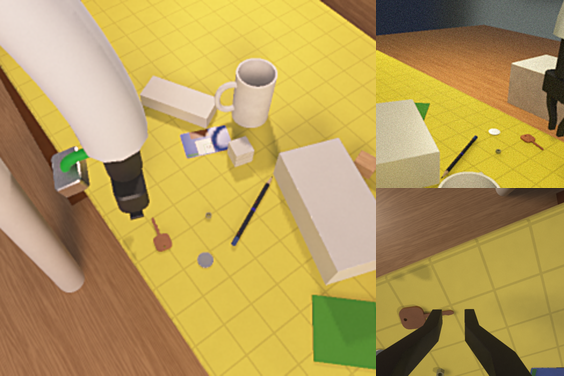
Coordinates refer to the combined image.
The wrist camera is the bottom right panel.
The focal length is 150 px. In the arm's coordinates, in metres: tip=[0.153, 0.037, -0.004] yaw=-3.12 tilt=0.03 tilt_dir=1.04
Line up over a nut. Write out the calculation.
Nut: pixel (440, 372)
Going straight down, the gripper lands at: (456, 295)
Gap right in the image ≈ -0.022 m
Gap up in the image ≈ -0.105 m
Image right, in the arm's axes = (cos(yaw), sin(yaw)) = (cos(-3.12), sin(-3.12)) = (-1.000, -0.022)
Image up, in the arm's axes = (-sin(yaw), cos(yaw)) = (0.022, -1.000)
Move = gap right · image right + gap up · image up = -0.022 · (-1.000, -0.022) + (-0.105) · (0.022, -1.000) = (0.020, 0.105) m
Goal = tip + move = (0.153, 0.037) + (0.020, 0.105) = (0.173, 0.142) m
Length of the move = √(0.020² + 0.105²) = 0.107 m
Lined up before the move (within 0.02 m)? 0.107 ≥ 0.02, so no
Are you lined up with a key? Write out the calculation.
Key: pixel (416, 317)
Going straight down, the gripper lands at: (456, 295)
Gap right in the image ≈ -0.045 m
Gap up in the image ≈ -0.024 m
Image right, in the arm's axes = (cos(yaw), sin(yaw)) = (cos(-3.12), sin(-3.12)) = (-1.000, -0.022)
Image up, in the arm's axes = (-sin(yaw), cos(yaw)) = (0.022, -1.000)
Move = gap right · image right + gap up · image up = -0.045 · (-1.000, -0.022) + (-0.024) · (0.022, -1.000) = (0.044, 0.025) m
Goal = tip + move = (0.153, 0.037) + (0.044, 0.025) = (0.197, 0.062) m
Length of the move = √(0.044² + 0.025²) = 0.051 m
Lined up (within 0.02 m)? 0.051 ≥ 0.02, so no
